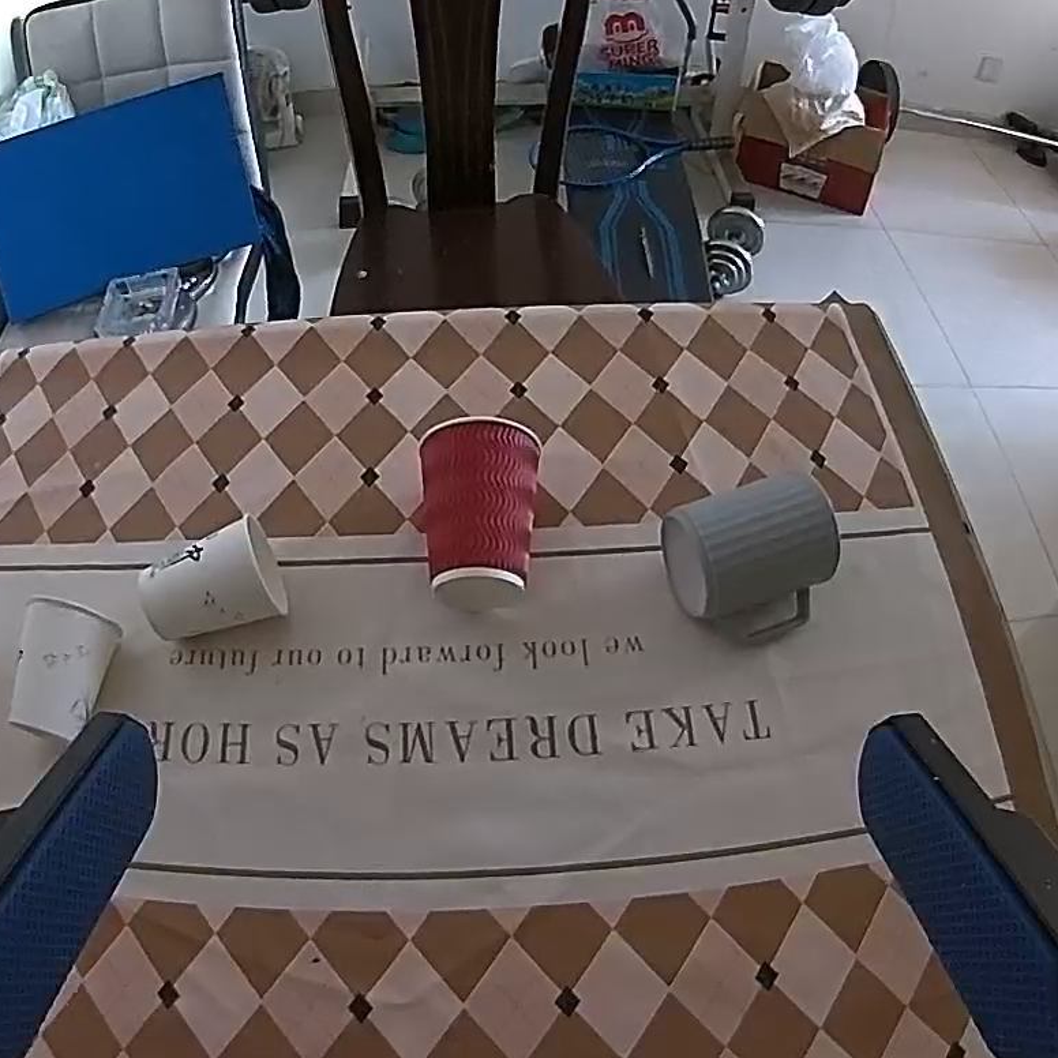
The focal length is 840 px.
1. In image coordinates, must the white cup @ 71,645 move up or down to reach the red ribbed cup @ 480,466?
up
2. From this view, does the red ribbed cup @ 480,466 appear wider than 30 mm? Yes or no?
Yes.
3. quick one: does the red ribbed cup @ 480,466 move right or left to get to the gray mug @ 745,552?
right
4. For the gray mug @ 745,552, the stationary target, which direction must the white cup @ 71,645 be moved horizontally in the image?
right
